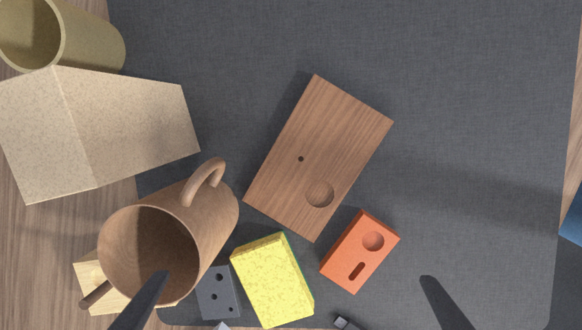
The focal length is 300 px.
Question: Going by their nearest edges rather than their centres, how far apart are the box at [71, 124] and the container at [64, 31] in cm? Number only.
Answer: 3.0

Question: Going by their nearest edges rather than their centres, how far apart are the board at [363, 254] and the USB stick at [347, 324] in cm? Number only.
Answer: 3.7

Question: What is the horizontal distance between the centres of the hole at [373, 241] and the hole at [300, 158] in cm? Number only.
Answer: 11.2

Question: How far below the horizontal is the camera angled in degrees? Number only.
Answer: 78

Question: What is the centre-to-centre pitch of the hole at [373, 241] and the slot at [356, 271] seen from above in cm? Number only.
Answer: 3.8

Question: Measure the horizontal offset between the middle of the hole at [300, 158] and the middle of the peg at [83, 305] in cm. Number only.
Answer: 21.9

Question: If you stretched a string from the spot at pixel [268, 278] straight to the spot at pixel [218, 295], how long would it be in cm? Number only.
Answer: 6.5

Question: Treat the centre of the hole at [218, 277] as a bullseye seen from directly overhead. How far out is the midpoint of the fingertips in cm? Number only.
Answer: 16.0

